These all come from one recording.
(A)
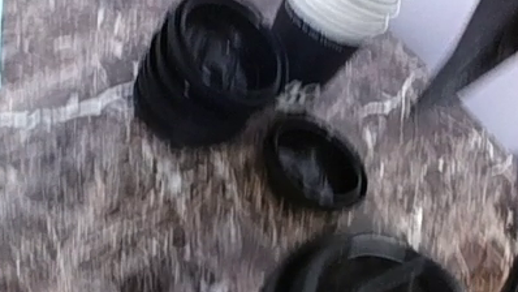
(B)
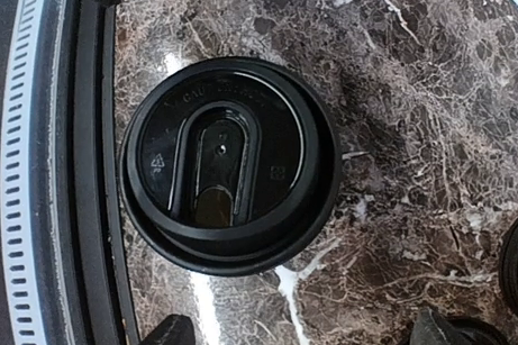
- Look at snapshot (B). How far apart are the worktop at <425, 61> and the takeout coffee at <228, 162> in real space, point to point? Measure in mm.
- Roughly 195 millimetres.
